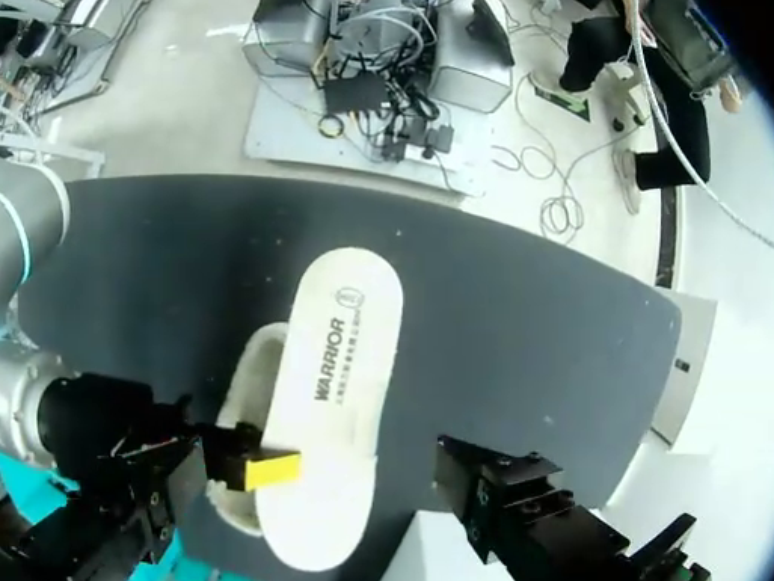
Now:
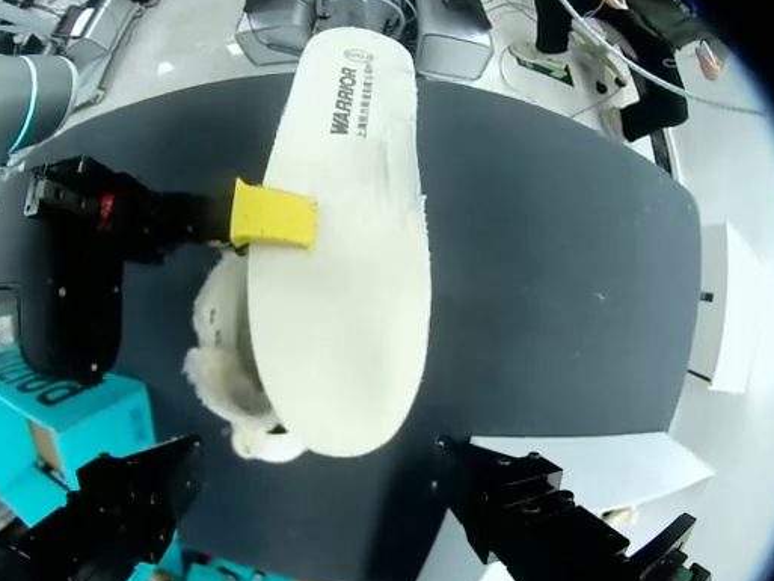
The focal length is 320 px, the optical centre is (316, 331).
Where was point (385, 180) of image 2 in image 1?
[350, 438]
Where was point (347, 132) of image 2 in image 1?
[328, 398]
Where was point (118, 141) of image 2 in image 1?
[121, 227]
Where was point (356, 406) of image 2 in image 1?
[317, 549]
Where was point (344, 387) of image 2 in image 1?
[311, 540]
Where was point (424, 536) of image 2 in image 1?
[377, 567]
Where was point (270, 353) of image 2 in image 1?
[269, 523]
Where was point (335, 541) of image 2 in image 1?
hidden
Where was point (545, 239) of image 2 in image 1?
[506, 376]
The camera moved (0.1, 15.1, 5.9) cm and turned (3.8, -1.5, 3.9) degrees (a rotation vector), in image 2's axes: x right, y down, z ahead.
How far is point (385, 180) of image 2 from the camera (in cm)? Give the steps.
Match in image 1: (350, 438)
Lens distortion: too large to triangulate
Depth by eye ≈ 13.5 cm
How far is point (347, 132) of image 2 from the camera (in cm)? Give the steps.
Match in image 1: (328, 398)
Lens distortion: too large to triangulate
Depth by eye ≈ 13.4 cm
